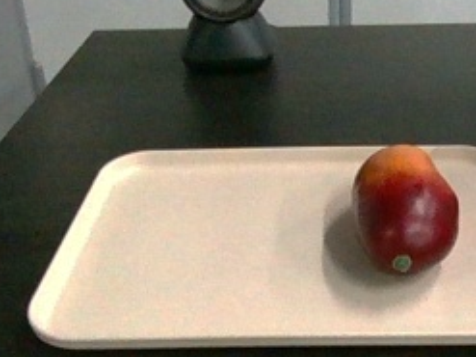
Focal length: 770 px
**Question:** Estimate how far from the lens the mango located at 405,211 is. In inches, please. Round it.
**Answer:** Approx. 18 inches.

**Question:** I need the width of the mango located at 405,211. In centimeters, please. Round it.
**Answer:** Approx. 6 centimeters.

